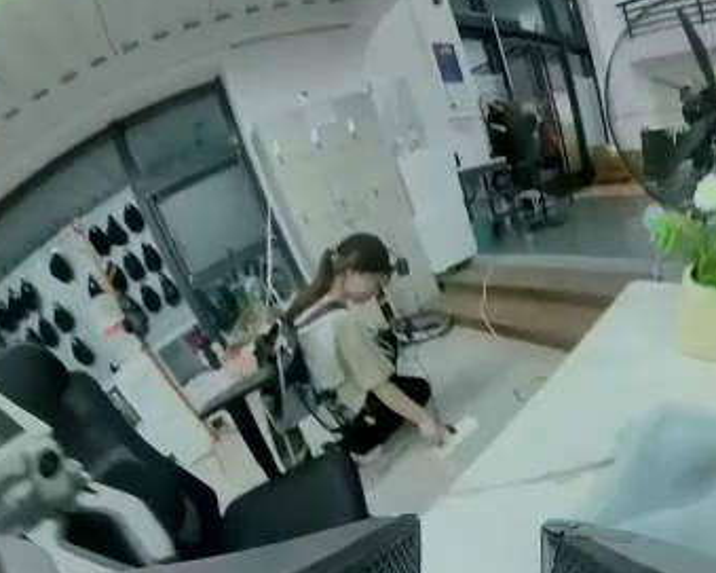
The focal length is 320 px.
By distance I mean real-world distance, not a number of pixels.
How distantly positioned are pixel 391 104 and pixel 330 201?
3.366ft

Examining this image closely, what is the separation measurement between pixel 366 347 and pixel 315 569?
1.169m

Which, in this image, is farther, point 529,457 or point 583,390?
point 583,390

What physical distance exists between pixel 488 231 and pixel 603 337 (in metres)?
2.788

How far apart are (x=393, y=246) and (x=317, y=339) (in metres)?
1.592

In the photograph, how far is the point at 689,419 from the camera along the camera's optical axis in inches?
5.82

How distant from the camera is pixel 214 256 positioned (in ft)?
9.537

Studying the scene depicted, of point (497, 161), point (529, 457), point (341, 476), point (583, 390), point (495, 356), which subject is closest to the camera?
point (529, 457)

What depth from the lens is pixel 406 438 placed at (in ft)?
4.676

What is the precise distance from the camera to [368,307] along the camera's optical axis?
8.584 ft

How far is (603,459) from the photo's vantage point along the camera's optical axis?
0.171 metres

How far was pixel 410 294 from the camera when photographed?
8.923ft

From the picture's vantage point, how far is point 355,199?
99.56 inches

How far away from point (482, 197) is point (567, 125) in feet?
8.654

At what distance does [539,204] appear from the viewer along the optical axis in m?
3.456

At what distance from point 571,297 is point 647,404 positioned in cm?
173.2

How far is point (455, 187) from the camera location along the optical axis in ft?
9.112

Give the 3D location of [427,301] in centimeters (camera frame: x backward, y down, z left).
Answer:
(-273.7, 11.7, -58.4)

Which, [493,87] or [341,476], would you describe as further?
[493,87]

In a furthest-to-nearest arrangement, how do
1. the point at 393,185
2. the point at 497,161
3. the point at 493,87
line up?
the point at 493,87 > the point at 497,161 > the point at 393,185

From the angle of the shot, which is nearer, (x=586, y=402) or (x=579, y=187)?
(x=586, y=402)

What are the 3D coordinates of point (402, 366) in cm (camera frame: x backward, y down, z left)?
(-207.7, 52.4, -27.6)

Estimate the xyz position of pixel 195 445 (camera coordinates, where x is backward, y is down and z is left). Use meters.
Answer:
(-2.212, 1.054, 1.254)
